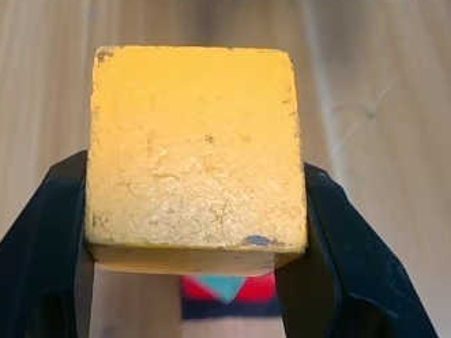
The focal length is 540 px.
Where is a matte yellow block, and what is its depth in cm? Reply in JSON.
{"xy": [194, 156], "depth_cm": 9.7}
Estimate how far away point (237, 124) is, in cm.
9.8
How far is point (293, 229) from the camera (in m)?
0.092
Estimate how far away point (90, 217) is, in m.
0.094
